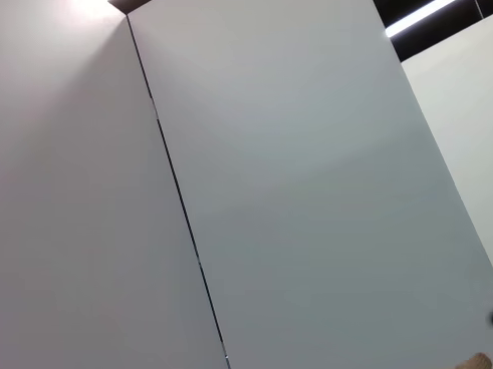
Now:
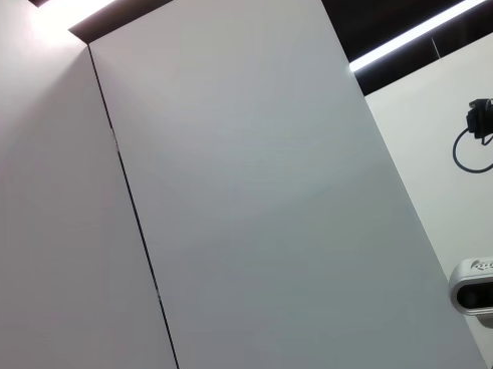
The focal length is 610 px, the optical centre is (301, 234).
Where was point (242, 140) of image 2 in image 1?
[278, 108]
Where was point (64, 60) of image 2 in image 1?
[104, 31]
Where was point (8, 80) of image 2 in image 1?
[51, 52]
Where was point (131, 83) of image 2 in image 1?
[168, 53]
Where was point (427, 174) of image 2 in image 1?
[467, 140]
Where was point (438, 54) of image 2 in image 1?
[481, 14]
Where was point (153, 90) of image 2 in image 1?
[190, 59]
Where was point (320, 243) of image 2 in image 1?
[355, 209]
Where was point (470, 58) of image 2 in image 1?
out of view
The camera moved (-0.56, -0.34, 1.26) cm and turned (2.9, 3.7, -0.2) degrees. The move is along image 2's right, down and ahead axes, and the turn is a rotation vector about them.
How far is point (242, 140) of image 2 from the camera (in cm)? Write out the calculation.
Match in image 1: (278, 108)
Lens distortion: small
With the camera's turn undone = (278, 108) rotated by (-2.9, -3.7, 0.2) degrees = (239, 139)
Shift in x = 239 − 242 = -3 px, too small to triangulate
Estimated depth ≈ 95.0 cm
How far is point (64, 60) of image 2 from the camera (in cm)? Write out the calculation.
Match in image 1: (104, 31)
Lens distortion: small
With the camera's turn undone = (104, 31) rotated by (-2.9, -3.7, 0.2) degrees = (64, 60)
Shift in x = 64 − 64 = 0 px, too small to triangulate
Estimated depth ≈ 98.6 cm
